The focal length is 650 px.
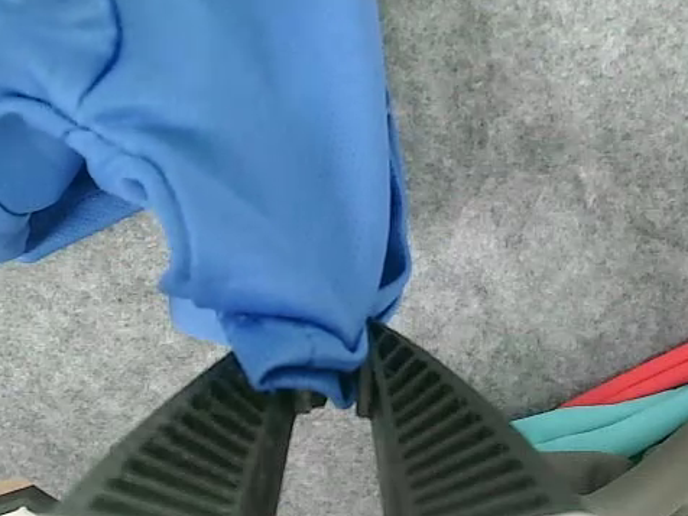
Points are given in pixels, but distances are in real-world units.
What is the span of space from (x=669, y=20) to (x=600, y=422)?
14.8 centimetres

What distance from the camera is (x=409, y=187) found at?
23.6 cm

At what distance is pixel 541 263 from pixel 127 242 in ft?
0.505

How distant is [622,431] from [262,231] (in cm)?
18.0

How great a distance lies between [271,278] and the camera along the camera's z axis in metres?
0.117

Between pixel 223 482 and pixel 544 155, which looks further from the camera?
pixel 544 155

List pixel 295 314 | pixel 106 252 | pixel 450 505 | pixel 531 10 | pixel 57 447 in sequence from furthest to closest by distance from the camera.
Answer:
pixel 57 447
pixel 106 252
pixel 531 10
pixel 295 314
pixel 450 505

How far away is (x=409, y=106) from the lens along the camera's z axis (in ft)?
0.738

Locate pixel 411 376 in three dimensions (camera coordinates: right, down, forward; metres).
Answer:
(0.012, 0.021, 0.114)

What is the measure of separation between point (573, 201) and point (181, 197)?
0.555ft

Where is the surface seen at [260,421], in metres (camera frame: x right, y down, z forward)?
(-0.013, 0.025, 0.104)

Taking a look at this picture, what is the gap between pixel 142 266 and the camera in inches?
9.62

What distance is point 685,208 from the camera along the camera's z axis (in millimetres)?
241

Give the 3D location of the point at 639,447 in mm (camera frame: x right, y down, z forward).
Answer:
(107, 69, 235)

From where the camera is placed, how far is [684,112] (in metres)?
0.227

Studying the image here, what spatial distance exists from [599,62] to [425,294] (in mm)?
105

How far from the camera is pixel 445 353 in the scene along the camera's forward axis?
0.260 m

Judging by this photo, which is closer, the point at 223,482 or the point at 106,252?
the point at 223,482

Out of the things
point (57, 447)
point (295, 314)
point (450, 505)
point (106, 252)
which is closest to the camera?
point (450, 505)

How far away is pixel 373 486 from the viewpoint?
0.924ft

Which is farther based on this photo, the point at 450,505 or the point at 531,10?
the point at 531,10

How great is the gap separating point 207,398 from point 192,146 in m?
0.043

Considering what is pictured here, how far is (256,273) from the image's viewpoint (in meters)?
0.117
